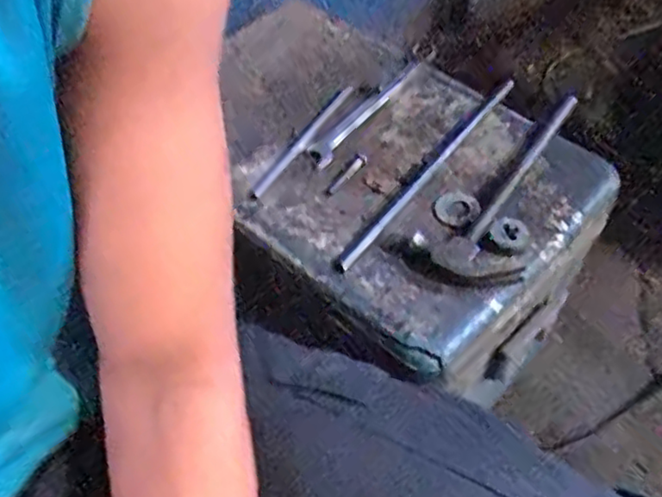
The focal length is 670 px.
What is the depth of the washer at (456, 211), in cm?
66.8
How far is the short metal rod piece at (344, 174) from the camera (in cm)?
69.1
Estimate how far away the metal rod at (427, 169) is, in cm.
68.6
